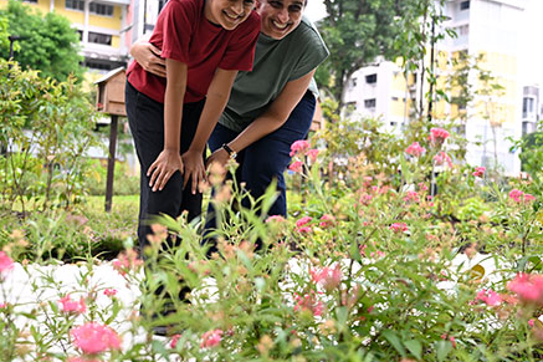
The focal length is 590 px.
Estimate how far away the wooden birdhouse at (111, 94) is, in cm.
469.5
